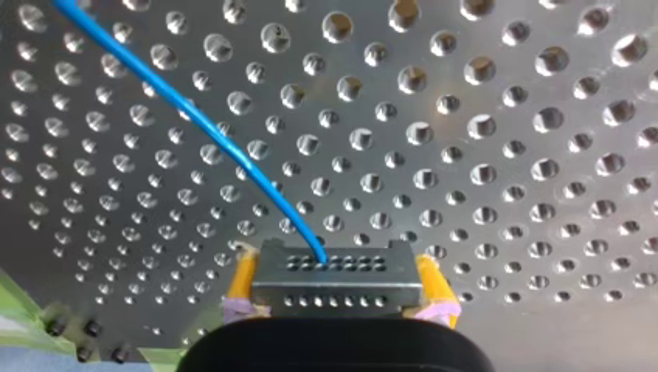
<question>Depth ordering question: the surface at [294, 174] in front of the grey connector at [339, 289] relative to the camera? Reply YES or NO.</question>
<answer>NO</answer>
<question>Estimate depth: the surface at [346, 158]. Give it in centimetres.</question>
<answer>17.2 centimetres</answer>
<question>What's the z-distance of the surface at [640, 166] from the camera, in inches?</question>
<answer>6.1 inches</answer>
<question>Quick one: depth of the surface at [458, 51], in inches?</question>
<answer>5.5 inches</answer>
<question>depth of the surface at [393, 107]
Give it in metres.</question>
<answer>0.157 metres</answer>
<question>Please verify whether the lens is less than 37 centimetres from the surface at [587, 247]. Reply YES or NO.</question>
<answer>YES</answer>
